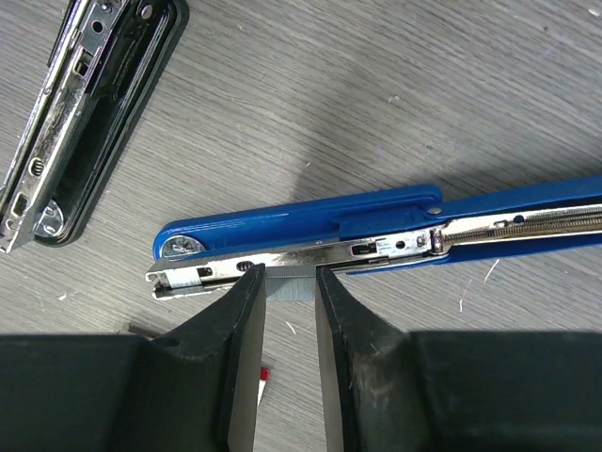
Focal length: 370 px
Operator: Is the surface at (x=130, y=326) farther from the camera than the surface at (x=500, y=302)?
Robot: yes
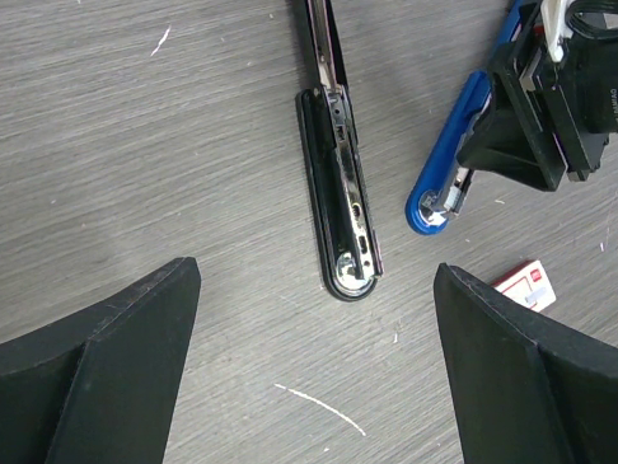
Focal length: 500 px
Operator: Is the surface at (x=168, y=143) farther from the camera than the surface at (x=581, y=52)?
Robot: yes
